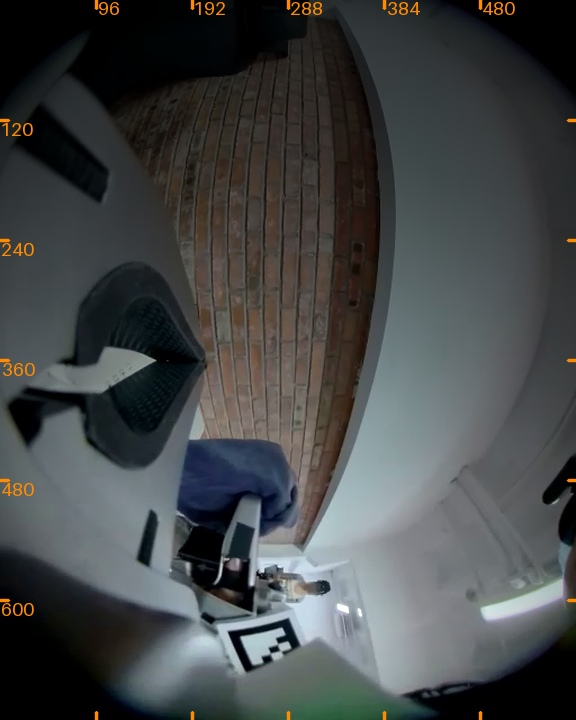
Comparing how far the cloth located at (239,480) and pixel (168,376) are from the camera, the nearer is pixel (168,376).
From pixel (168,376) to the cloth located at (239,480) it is 5.8 inches.
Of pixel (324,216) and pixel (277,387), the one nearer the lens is pixel (324,216).
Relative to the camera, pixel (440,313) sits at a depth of 17.8 inches.
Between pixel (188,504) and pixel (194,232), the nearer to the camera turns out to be pixel (188,504).
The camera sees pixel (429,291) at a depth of 16.8 inches.
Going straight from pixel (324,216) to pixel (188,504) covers 29.8 inches.
